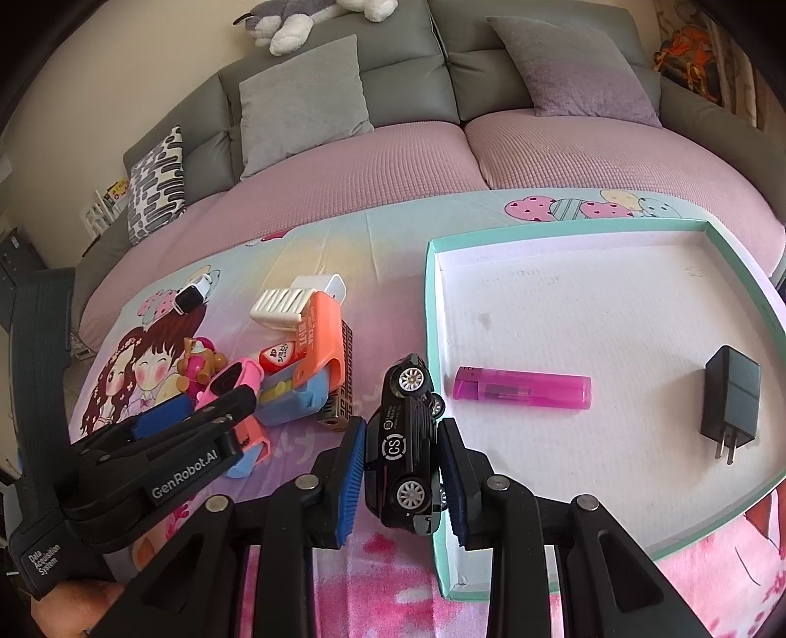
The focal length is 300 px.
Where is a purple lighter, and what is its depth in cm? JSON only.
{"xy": [523, 388], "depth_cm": 15.4}
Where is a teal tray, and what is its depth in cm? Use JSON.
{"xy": [564, 227], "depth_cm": 19.8}
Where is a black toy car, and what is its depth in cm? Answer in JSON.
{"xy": [405, 441], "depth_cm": 10.1}
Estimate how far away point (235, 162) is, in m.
0.816
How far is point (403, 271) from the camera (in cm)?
25.4
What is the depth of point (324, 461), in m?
0.093
